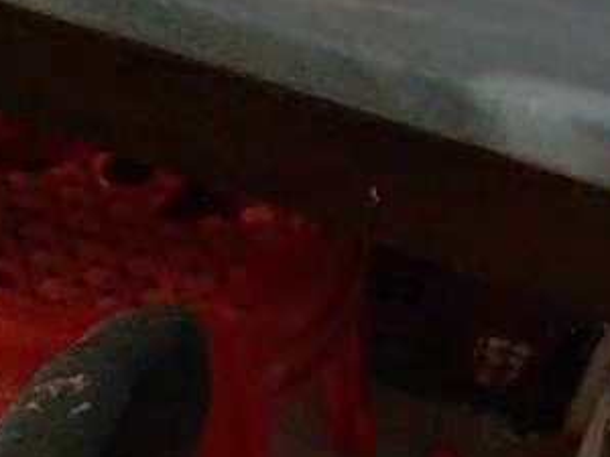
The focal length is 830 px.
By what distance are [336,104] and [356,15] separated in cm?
2.2

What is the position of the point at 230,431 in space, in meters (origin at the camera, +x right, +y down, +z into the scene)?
(-0.043, 0.121, 0.490)

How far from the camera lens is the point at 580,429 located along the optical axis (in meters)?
0.866

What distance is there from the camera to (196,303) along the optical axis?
45.7 centimetres

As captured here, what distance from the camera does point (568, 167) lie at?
0.632ft

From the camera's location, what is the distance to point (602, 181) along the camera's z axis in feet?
0.626

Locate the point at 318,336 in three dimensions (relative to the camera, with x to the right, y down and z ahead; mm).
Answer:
(9, 68, 518)

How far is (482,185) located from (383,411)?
0.738 metres

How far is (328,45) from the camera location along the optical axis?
0.200 meters

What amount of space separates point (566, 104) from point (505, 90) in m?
0.014

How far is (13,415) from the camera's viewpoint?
72 mm

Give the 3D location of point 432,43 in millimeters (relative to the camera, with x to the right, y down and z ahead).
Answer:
(31, -44, 200)

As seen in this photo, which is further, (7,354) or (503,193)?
(7,354)

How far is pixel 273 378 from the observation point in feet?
1.621

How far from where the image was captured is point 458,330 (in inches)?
34.33

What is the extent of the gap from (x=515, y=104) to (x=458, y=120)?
0.048 feet

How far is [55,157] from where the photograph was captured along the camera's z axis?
539mm

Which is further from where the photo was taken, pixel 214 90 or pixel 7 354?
pixel 7 354

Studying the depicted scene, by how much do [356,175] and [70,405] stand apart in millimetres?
163

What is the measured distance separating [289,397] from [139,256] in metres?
0.129
